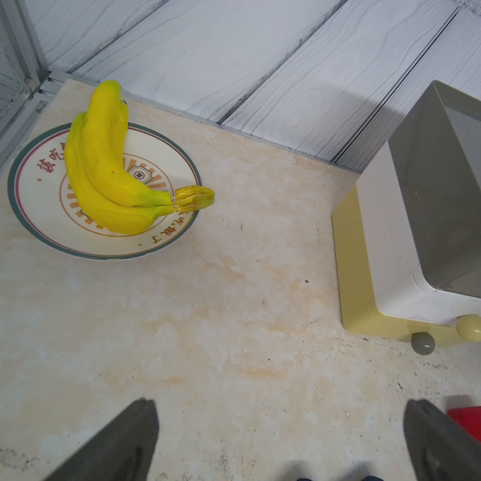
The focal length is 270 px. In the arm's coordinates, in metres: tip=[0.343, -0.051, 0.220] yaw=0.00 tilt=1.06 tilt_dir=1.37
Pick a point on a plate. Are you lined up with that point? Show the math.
Plate: pixel (45, 233)
Where the gripper would land if lowered vertically: (200, 424)
Gap right in the image ≈ -0.178 m
Gap up in the image ≈ 0.155 m
Image right, in the arm's axes = (cos(yaw), sin(yaw)) = (cos(0.00), sin(0.00)) = (1.000, 0.000)
Image up, in the arm's axes = (-sin(yaw), cos(yaw)) = (0.000, 1.000)
Move = gap right * image right + gap up * image up = -0.178 * (1.000, 0.000) + 0.155 * (0.000, 1.000) = (-0.178, 0.155) m
Target = tip + move = (0.343, -0.051) + (-0.178, 0.155) = (0.165, 0.104) m
Length of the move = sqrt((-0.178)^2 + 0.155^2) = 0.236 m
Lined up (within 0.02 m)? 0.236 >= 0.02, so no
